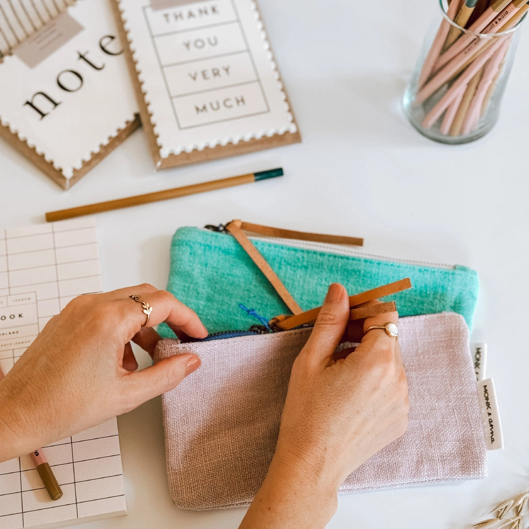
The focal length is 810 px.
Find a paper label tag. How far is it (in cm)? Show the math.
Position in the image: (489, 414)
Edge pixels: (484, 379), (495, 449)
Size in pixels = √((495 - 484)² + (449 - 379)²) = 71 px
Physical size ≈ 4.6 cm
Distance = focal length · physical size / size in pixels = 810 · 4.6 / 71 = 52.5 cm
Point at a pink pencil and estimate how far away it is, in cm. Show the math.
Position in the image: (483, 89)
Edge pixels: (463, 133), (507, 39)
Size in pixels = √((507 - 463)² + (133 - 39)²) = 104 px
Physical size ≈ 7.4 cm
Distance = focal length · physical size / size in pixels = 810 · 7.4 / 104 = 57.6 cm
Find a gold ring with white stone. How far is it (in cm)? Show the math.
Position in the image: (386, 328)
Edge pixels: (366, 329), (398, 330)
Size in pixels = √((398 - 366)² + (330 - 329)²) = 32 px
Physical size ≈ 2.0 cm
Distance = focal length · physical size / size in pixels = 810 · 2.0 / 32 = 50.6 cm
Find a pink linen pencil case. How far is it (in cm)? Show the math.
Position in the image: (255, 402)
Edge pixels: (165, 426), (477, 402)
Size in pixels = √((477 - 165)² + (426 - 402)²) = 313 px
Physical size ≈ 20.0 cm
Distance = focal length · physical size / size in pixels = 810 · 20.0 / 313 = 51.8 cm
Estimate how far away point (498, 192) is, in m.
0.62
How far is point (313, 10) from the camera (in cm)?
67.3
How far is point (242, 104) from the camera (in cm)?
61.9
